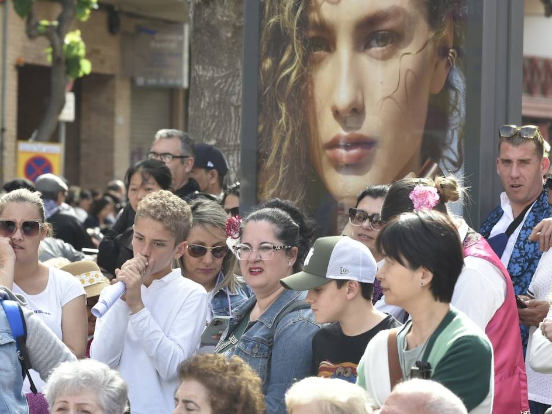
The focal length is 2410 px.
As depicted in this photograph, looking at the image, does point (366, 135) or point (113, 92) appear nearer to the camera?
point (366, 135)

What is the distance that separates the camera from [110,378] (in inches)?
383

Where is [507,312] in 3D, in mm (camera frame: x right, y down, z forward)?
(976, 444, 10127)

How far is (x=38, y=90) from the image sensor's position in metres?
53.7

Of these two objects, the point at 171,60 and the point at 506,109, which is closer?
the point at 506,109

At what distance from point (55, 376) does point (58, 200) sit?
12208 millimetres

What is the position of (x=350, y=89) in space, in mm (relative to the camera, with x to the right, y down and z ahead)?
(421, -666, 13605)

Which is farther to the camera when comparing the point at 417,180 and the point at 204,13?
the point at 204,13

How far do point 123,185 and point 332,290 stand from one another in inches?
1186

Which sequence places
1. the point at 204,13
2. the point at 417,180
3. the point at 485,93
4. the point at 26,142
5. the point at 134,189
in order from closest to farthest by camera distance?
the point at 417,180
the point at 485,93
the point at 134,189
the point at 204,13
the point at 26,142

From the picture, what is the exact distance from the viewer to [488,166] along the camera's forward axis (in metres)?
13.1

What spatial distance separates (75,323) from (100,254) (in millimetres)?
3557

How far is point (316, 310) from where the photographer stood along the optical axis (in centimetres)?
995

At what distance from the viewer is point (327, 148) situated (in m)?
13.8

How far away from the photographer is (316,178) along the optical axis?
45.9 feet

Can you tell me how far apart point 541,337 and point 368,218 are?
6.61 ft

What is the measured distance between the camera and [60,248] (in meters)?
16.7

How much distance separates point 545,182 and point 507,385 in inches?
133

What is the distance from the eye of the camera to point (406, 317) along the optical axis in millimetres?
11239

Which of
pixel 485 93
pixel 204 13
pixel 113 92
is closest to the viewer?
pixel 485 93

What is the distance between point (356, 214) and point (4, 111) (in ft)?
121

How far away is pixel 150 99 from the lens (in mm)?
59223

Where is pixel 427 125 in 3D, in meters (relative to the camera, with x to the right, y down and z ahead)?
(0.83, -0.45, 13.15)
